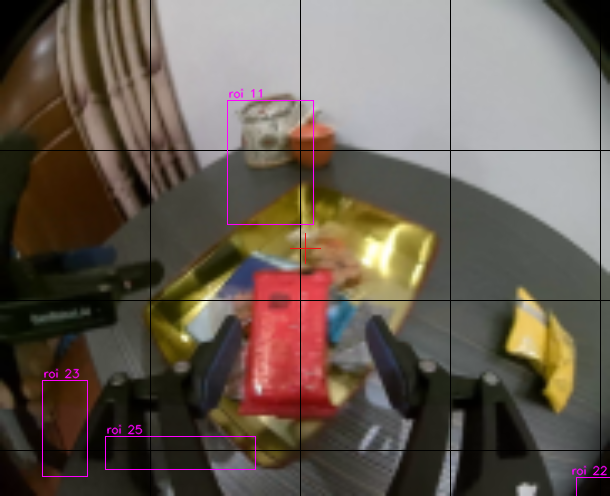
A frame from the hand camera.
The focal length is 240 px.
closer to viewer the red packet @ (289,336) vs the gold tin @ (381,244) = red packet
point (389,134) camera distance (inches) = 15.2
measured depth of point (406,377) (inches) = 2.7
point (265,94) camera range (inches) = 18.9
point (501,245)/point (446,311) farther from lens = point (501,245)
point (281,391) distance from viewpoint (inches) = 5.0
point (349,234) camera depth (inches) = 10.7
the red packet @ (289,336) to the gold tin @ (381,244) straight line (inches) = 6.3
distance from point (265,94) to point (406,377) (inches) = 24.7
